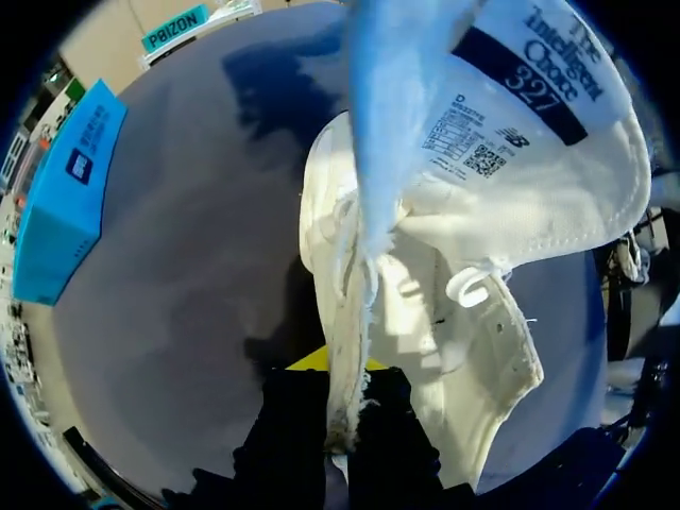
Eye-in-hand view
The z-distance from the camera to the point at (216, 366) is 152 mm.
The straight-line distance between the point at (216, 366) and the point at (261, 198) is 149 mm.
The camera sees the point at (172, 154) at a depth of 199 mm.
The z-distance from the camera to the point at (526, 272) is 166 mm.
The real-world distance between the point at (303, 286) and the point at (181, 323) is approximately 120 mm.
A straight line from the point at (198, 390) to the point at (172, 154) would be 265 mm long.
